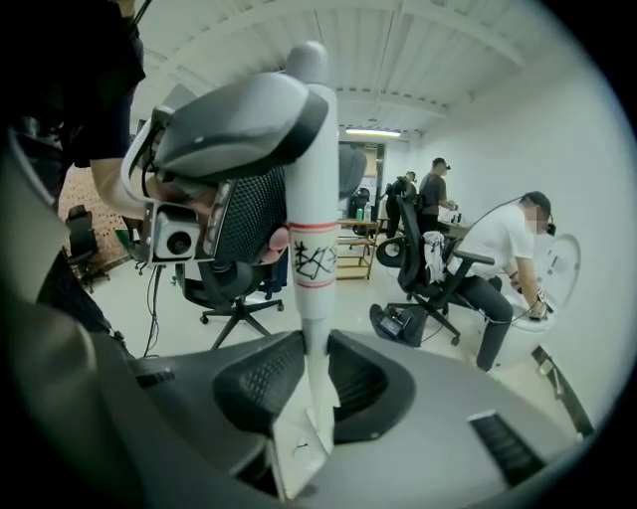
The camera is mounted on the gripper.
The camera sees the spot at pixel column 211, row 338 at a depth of 84.0 cm.
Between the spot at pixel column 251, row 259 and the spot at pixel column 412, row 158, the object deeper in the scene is the spot at pixel column 412, row 158.
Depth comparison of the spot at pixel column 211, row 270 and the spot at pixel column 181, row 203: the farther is the spot at pixel column 211, row 270.
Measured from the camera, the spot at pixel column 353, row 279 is 171.9 cm away.
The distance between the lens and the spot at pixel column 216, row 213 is 10.2 cm.
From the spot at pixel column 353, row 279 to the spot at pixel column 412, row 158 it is 360.7 cm.
